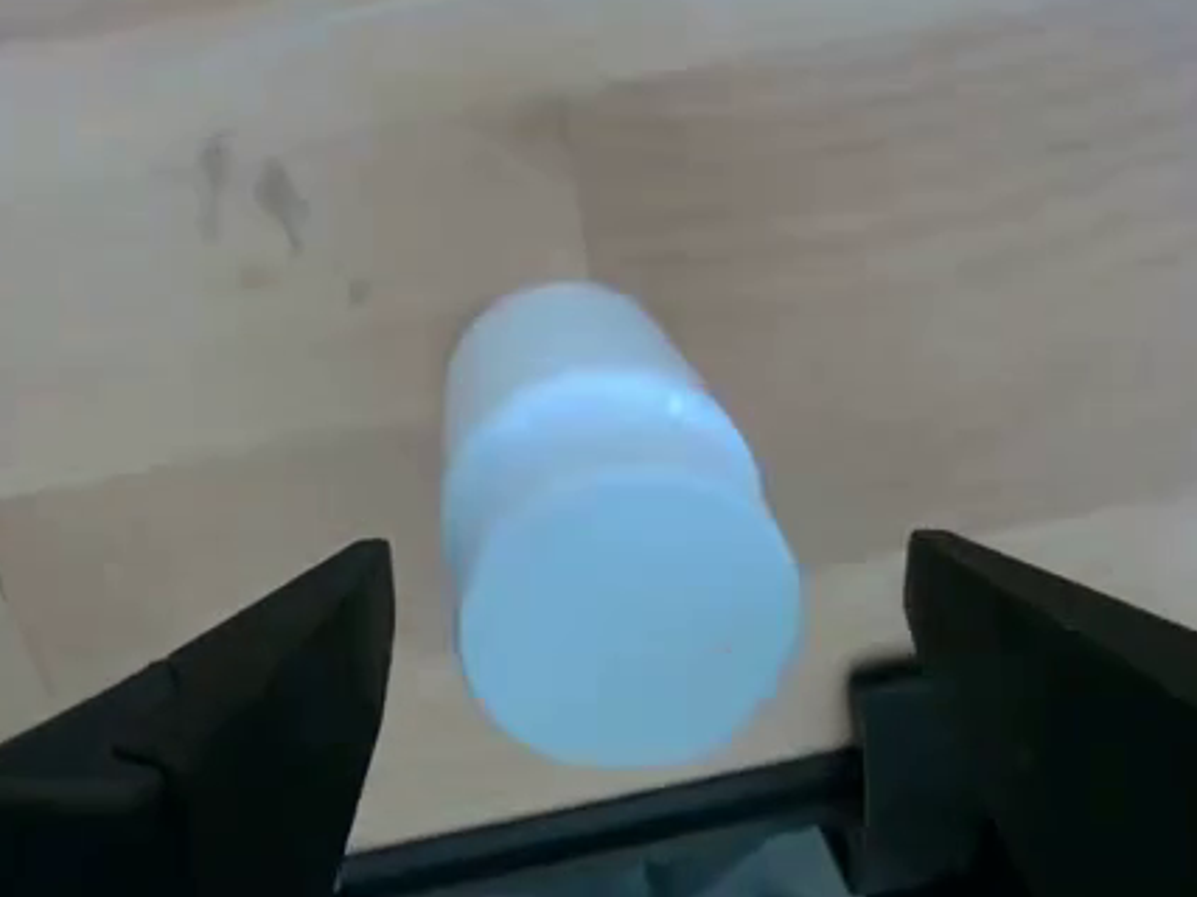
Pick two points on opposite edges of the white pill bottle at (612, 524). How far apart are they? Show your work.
Physical size ≈ 3.4 cm
Edge pixels: (445, 550), (767, 501)
Size in the image = sqrt((767 - 445)^2 + (550 - 501)^2) = 326 px
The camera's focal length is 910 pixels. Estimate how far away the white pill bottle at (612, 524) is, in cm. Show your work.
Depth = focal length * physical size / size in the image = 910 * 3.4 / 326 = 9.5 cm
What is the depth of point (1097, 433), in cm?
17.3
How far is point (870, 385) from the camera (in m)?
0.165
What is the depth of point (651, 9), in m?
0.140
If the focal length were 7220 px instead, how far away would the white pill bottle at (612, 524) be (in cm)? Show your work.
Depth = focal length * physical size / size in the image = 7220 * 3.4 / 326 = 75.3 cm
